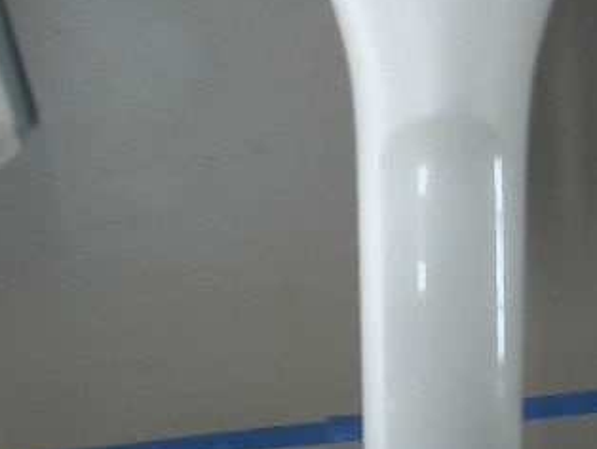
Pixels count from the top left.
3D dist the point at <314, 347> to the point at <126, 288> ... 6.1cm
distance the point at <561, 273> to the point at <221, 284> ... 10.3cm
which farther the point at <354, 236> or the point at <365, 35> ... The point at <354, 236>
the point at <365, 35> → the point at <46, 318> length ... 18.4cm
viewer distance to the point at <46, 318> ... 27.6cm
